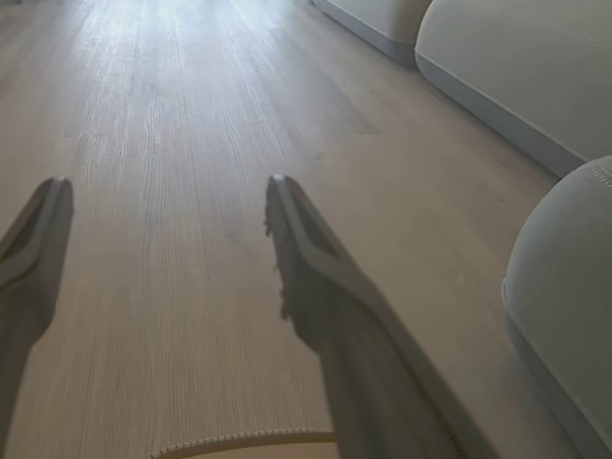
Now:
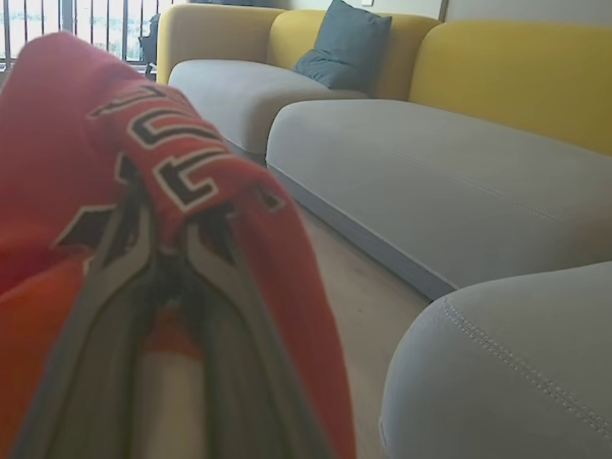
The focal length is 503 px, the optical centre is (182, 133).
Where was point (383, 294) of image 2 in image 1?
[530, 188]
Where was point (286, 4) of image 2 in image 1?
out of view
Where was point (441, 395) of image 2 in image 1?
[575, 252]
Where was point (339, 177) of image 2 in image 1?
[496, 64]
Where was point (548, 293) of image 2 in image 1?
out of view
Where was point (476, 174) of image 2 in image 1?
out of view
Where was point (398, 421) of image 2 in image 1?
[524, 280]
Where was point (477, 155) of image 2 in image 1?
out of view
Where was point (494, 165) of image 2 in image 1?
out of view
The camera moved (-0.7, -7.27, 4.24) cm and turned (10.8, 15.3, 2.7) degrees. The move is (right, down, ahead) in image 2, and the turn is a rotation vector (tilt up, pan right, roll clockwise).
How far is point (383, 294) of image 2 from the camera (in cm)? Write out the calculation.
In image 1: (530, 188)
Lens distortion: too large to triangulate
Estimated depth ≈ 123.5 cm
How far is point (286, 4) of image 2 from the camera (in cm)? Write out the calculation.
In image 1: out of view, so can't triangulate
Estimated depth ≈ 349.8 cm
